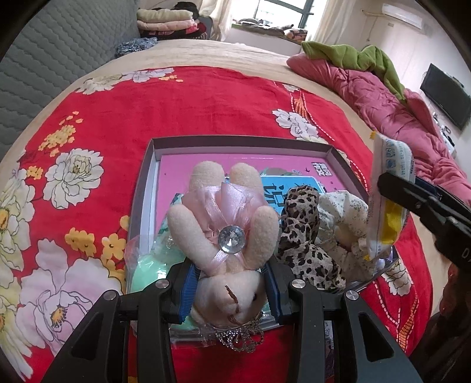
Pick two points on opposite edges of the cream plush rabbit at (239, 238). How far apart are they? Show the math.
Physical size ≈ 5.5 cm
Endpoints: (184, 253), (278, 229)
Size in pixels = √((278 − 184)² + (253 − 229)²) = 97 px
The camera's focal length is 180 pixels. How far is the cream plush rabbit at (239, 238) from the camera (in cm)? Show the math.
Depth = focal length × physical size / size in pixels = 180 × 5.5 / 97 = 10.2 cm
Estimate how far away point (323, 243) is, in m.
0.17
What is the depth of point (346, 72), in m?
0.63
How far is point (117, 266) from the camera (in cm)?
14.1
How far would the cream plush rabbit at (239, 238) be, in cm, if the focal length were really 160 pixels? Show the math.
Depth = focal length × physical size / size in pixels = 160 × 5.5 / 97 = 9.1 cm
